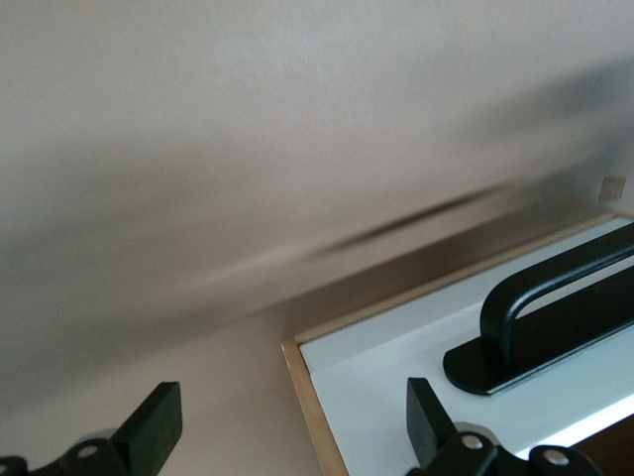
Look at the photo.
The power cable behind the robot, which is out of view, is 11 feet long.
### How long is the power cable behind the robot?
The power cable is 11 feet long.

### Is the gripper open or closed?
It is open

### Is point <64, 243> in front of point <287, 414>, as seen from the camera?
Yes

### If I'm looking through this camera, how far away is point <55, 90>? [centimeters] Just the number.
21.5

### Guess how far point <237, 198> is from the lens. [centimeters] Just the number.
26.5

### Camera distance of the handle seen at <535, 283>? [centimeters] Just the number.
21.1

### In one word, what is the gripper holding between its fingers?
Nothing

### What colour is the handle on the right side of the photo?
Black

